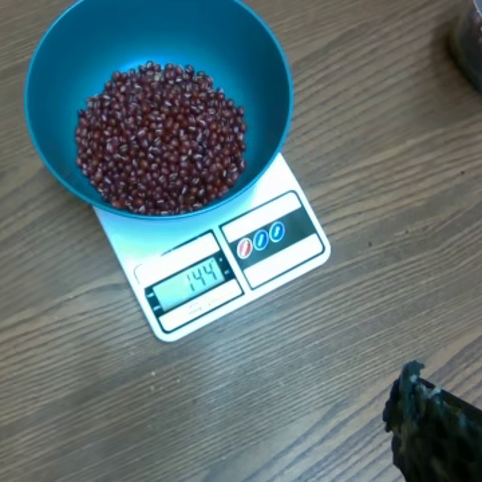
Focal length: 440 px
### The small white rectangular scale at column 209, row 260, left of the hand or right of it?
right

### Tell me the up/down offset of the blue bowl at column 111, row 34 relative to the end effector's line of sight in the wrist image. Answer in centimetres.
up by 6.9 centimetres

### so is the blue bowl at column 111, row 34 left of the tool tip or what
yes

### Along the gripper's axis, how far is the blue bowl at column 111, row 34 ahead of the jaws in centimetres?
~27.9 centimetres

### Still short of the small white rectangular scale at column 209, row 260 after the jaws advance 36 centimetres straight ahead?
no

